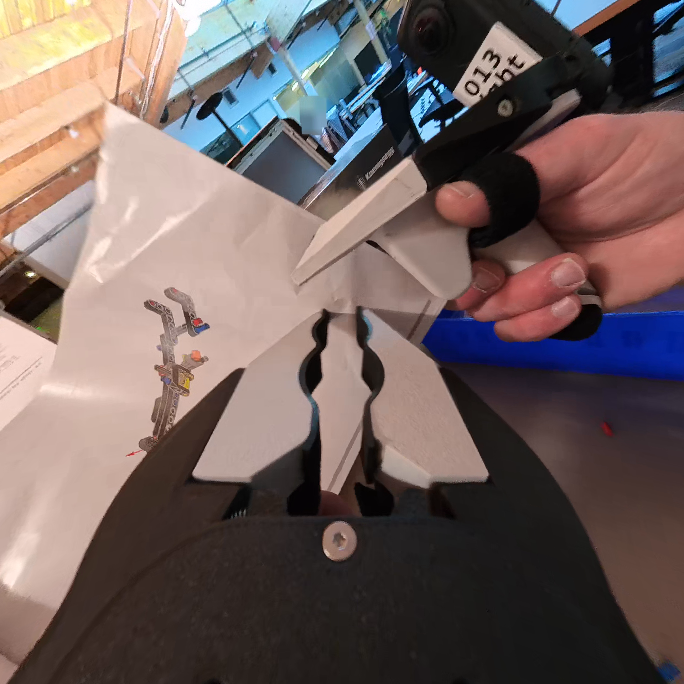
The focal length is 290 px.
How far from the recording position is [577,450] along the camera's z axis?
0.258 metres

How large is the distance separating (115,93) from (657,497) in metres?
6.855

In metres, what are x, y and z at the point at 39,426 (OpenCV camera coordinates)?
(-0.185, 0.052, 0.176)

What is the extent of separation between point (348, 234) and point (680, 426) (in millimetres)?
310

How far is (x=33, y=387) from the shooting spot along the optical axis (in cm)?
19.8

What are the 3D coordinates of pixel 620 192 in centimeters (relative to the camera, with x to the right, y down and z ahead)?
(11.5, -6.2, 11.8)

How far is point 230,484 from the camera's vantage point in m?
0.062

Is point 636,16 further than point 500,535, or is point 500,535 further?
point 636,16

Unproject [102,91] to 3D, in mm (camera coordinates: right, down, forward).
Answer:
(-3589, -3760, 4299)

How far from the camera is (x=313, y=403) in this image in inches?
3.19

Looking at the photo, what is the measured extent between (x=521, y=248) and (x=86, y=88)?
6634 mm

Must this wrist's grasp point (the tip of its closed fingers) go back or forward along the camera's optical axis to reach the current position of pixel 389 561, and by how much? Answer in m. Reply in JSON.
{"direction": "back", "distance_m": 0.105}

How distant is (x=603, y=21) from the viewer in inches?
33.50

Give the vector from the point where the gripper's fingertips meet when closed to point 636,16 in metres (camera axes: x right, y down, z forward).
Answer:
(0.894, -0.973, 0.721)

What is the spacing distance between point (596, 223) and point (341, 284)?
0.118m

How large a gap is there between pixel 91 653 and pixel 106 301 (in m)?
0.173

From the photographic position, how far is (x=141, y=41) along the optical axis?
421.5cm

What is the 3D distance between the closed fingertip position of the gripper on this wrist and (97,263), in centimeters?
13.8

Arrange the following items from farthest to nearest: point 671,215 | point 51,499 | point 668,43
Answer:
point 668,43 > point 51,499 > point 671,215

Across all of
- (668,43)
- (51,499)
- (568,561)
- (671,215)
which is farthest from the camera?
(668,43)

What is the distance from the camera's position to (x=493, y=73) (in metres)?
0.152

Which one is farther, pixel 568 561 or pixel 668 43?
pixel 668 43

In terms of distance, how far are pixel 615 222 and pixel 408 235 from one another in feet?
0.302

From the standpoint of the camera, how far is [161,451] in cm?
6.8

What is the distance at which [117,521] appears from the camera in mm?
55

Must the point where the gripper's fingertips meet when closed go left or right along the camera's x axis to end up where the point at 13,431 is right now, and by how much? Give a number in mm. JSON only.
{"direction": "left", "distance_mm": 200}

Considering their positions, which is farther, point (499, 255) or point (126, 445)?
point (126, 445)
